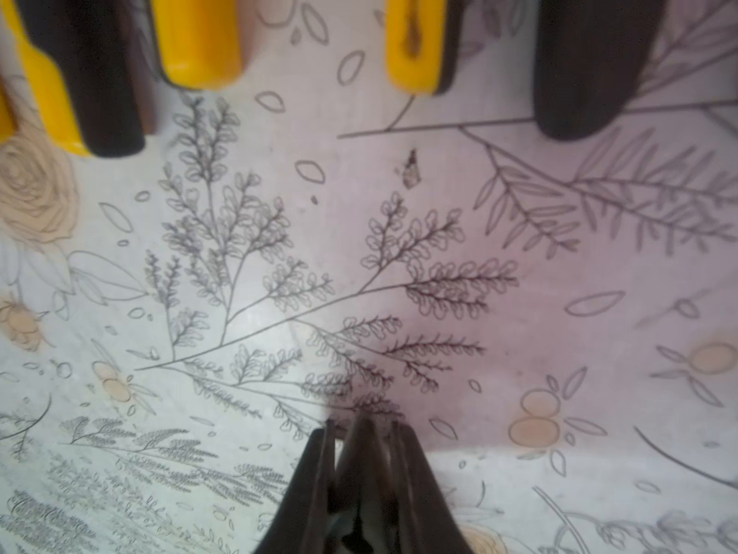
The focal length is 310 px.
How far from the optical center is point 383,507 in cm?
6.9

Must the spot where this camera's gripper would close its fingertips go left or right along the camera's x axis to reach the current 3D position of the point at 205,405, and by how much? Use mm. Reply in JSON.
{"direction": "left", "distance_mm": 54}

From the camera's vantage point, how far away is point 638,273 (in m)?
0.07

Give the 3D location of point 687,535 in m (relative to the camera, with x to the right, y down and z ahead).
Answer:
(0.093, 0.070, 0.095)

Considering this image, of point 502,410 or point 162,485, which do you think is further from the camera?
point 162,485

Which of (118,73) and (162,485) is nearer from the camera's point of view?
(118,73)

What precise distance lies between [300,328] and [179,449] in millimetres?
81

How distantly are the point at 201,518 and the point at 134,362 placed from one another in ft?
0.27

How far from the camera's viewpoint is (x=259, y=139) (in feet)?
0.22

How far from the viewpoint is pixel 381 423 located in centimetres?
9.6

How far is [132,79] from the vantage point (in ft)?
0.22

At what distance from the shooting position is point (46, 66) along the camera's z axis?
5.1 centimetres

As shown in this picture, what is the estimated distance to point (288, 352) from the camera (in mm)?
91

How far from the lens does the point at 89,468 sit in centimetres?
13.8

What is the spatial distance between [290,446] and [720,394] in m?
0.12

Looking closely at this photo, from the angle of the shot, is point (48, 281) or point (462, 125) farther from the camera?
point (48, 281)

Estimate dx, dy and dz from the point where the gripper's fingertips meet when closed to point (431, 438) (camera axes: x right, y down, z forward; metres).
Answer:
(0.022, -0.003, 0.000)

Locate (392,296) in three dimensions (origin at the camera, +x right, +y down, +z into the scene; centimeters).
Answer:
(0.6, 0.4, 7.8)

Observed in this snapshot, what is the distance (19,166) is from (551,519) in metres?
0.18

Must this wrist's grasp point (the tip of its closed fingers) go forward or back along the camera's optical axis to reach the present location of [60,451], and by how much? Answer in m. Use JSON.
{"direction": "forward", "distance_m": 0.041}

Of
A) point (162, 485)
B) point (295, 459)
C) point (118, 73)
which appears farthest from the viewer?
point (162, 485)

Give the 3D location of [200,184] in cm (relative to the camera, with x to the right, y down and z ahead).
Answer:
(-4.1, -2.1, 7.4)

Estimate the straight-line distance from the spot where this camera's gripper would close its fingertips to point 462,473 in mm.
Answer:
33

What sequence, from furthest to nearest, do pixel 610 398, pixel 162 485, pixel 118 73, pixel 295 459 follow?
1. pixel 162 485
2. pixel 295 459
3. pixel 610 398
4. pixel 118 73

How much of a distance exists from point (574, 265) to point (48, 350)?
0.553 feet

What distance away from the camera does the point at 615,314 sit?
7.1 cm

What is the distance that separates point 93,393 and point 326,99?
13.3 centimetres
